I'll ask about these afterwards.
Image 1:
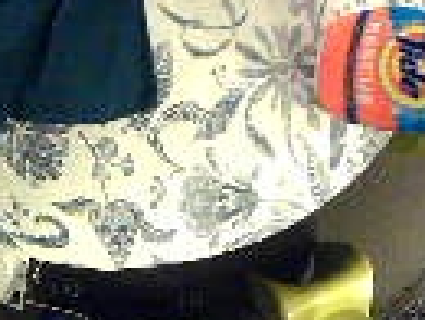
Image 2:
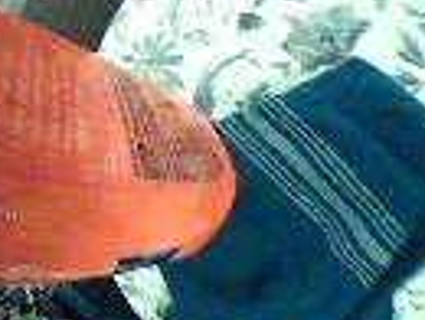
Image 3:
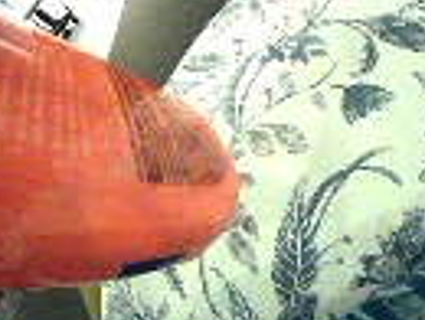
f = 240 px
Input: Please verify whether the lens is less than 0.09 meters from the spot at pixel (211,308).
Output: No
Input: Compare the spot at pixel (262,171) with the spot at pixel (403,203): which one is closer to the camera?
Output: The spot at pixel (403,203)
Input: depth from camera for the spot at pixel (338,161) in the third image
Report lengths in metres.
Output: 0.157 meters
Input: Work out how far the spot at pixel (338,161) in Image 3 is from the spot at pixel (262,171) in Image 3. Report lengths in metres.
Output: 0.055 meters
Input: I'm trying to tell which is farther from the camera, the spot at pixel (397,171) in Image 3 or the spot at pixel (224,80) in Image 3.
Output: The spot at pixel (224,80) in Image 3
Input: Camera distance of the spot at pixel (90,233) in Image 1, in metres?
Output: 0.233 meters
